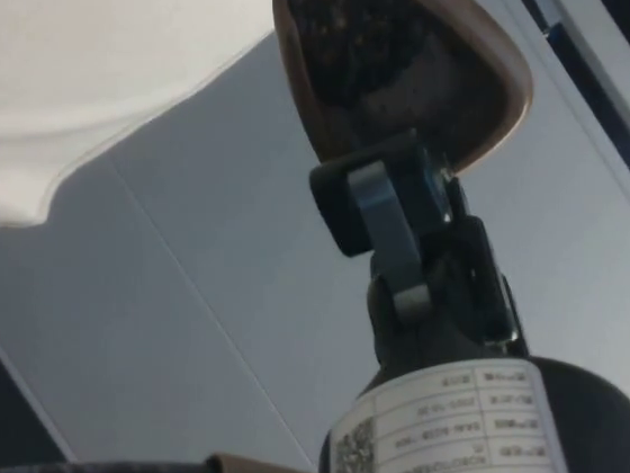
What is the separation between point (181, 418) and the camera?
1430mm

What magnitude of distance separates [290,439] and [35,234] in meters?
0.675

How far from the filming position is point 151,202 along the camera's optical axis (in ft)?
4.623

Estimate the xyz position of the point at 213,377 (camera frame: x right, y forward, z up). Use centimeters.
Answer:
(-21.2, 142.2, -29.4)

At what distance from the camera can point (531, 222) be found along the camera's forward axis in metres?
1.366

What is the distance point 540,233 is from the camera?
1.366m

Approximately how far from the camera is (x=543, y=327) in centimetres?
137.1

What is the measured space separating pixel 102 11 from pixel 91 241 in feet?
3.313

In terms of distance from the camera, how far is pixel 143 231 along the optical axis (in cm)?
141.5

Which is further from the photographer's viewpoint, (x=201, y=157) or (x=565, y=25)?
(x=565, y=25)

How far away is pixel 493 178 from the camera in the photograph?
1369mm

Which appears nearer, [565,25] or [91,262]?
[91,262]

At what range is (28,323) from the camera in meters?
1.451

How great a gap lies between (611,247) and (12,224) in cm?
110.0

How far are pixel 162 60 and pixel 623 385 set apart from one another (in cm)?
115.5

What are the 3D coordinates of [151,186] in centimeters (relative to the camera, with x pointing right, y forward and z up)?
(-33.2, 140.6, 10.1)

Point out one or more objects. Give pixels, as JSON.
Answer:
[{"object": "cup", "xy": [406, 59]}]
